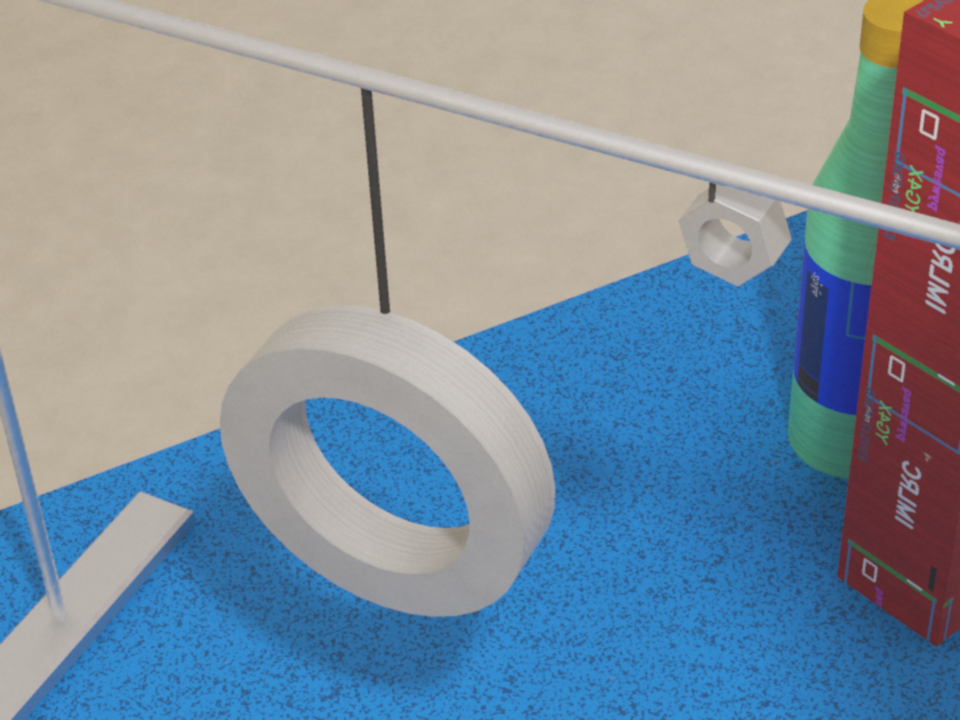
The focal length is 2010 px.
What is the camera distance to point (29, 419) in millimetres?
2276

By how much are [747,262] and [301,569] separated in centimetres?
39.2

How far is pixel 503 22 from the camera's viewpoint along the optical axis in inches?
113.43

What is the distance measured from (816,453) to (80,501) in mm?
343

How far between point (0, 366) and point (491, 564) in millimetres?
227

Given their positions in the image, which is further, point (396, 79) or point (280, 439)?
point (280, 439)

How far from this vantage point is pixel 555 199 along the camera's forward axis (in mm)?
2556

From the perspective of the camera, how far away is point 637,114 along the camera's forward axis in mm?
2693

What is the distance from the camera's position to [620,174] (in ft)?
8.502

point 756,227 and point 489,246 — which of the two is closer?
point 756,227

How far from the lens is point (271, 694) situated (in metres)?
0.847

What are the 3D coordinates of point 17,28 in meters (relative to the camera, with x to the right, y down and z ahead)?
(-0.670, -0.480, 2.916)

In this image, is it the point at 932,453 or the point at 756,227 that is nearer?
the point at 756,227

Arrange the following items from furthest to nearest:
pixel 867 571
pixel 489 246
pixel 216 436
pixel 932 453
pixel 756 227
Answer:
pixel 489 246, pixel 216 436, pixel 867 571, pixel 932 453, pixel 756 227

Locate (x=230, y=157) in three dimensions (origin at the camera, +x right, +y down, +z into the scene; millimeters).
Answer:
(-328, -267, 2651)

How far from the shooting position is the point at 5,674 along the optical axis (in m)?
0.845

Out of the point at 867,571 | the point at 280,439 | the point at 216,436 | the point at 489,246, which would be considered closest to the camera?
the point at 280,439

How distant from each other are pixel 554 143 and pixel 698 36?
0.328 metres

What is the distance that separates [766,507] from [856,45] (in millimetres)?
1989

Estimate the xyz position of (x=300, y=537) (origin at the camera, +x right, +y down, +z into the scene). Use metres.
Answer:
(-0.063, 0.062, 0.703)

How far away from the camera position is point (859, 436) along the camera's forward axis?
827 mm

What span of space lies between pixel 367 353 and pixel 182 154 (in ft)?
6.813

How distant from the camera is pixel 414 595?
693 millimetres
